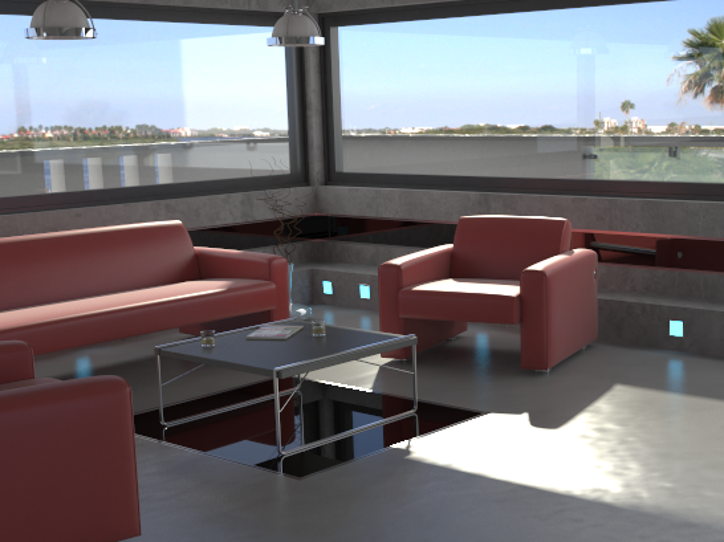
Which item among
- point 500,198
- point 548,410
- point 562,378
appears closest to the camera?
point 548,410

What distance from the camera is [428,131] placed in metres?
9.77

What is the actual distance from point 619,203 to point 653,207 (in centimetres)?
27

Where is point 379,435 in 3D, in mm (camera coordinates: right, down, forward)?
(93, 844, 6026)

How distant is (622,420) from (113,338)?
302 cm

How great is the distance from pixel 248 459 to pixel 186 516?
799mm

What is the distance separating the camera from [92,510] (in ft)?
14.7

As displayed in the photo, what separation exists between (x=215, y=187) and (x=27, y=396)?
18.4 feet

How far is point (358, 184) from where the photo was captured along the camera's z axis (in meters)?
10.3

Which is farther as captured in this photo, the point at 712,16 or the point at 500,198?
the point at 500,198

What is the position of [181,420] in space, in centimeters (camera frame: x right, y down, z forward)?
(-98, 81, 646)

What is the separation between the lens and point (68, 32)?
21.9 ft

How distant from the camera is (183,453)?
5.85 metres

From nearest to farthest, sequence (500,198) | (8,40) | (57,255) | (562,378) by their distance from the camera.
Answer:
(562,378)
(57,255)
(8,40)
(500,198)

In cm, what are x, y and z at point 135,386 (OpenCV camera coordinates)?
(-138, 71, 732)

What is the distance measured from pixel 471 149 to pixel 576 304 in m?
2.36

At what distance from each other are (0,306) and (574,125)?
4248 millimetres

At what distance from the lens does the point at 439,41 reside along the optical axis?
957 cm

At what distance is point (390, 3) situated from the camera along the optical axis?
9.64 metres

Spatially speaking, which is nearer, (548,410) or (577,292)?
(548,410)

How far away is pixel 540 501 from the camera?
4.91 metres

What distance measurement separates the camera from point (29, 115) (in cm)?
864

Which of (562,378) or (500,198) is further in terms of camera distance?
(500,198)
